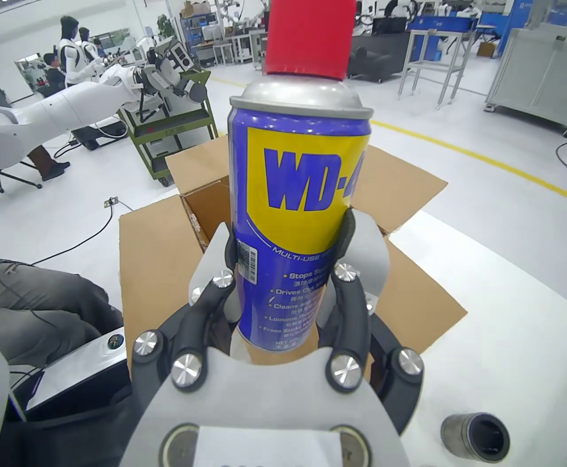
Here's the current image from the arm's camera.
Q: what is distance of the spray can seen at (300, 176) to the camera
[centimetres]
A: 8.0 cm
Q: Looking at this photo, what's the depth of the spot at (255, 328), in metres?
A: 0.130 m
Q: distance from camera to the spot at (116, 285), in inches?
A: 44.9 in
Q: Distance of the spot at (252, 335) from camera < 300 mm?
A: yes
